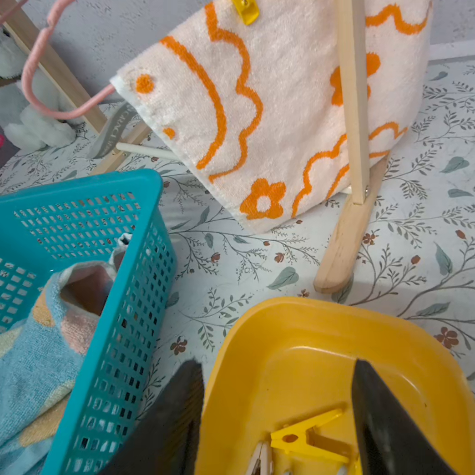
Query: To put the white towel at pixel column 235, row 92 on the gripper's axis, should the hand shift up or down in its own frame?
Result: up
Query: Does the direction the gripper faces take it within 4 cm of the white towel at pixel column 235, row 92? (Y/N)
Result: N
